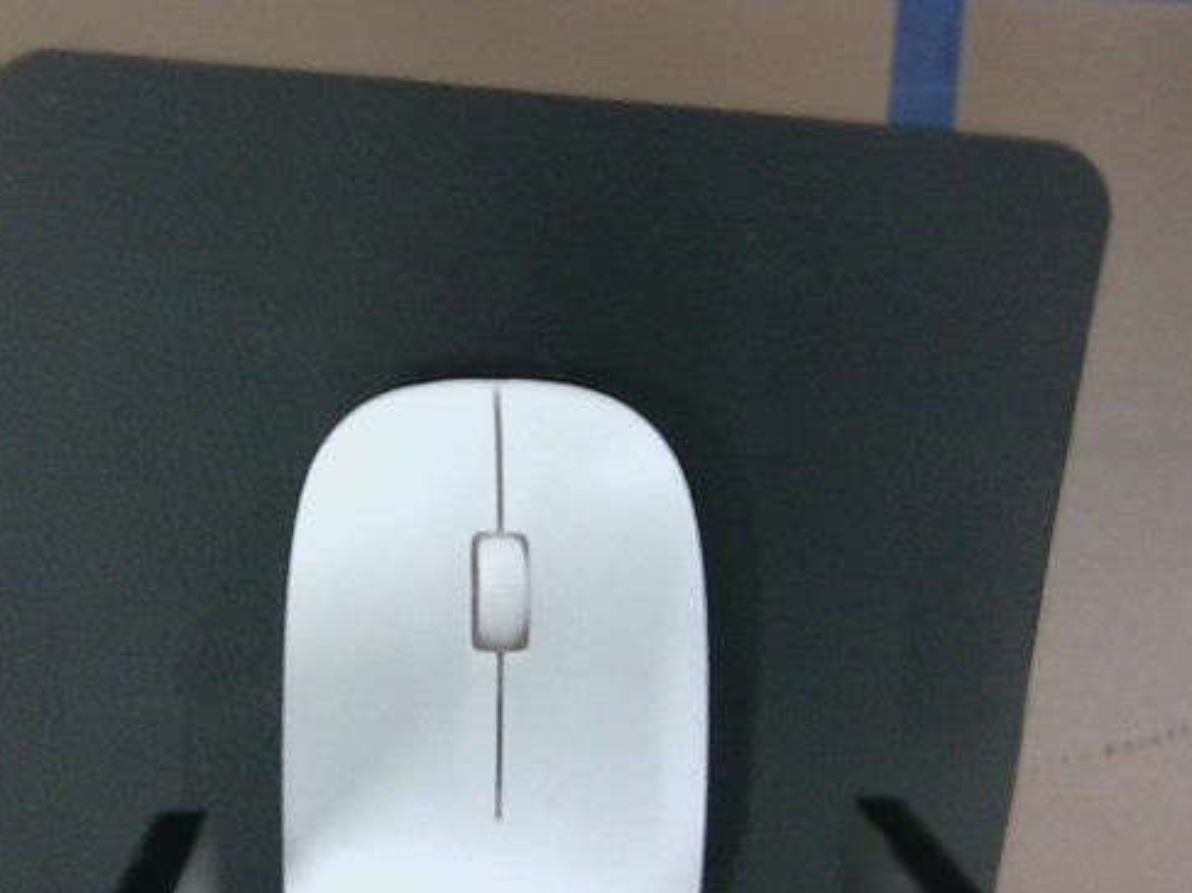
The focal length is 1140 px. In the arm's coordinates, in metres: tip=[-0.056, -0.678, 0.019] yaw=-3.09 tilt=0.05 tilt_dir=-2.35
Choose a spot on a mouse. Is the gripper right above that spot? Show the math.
Mouse: at (495, 676)
Spot straight below the gripper: (521, 840)
Gap right in the picture: about -0.004 m
Gap up in the picture: about 0.025 m
Picture right, in the arm's axes = (cos(yaw), sin(yaw)) = (cos(-3.09), sin(-3.09)) = (-0.999, -0.052)
Picture up, in the arm's axes = (-sin(yaw), cos(yaw)) = (0.052, -0.999)
Move = gap right * picture right + gap up * picture up = -0.004 * (-0.999, -0.052) + 0.025 * (0.052, -0.999) = (0.005, -0.025) m
Goal = tip + move = (-0.056, -0.678) + (0.005, -0.025) = (-0.051, -0.703) m
Distance to move = sqrt(0.005^2 + (-0.025)^2) = 0.025 m
Lined up (within 0.02 m)? 0.025 >= 0.02, so no
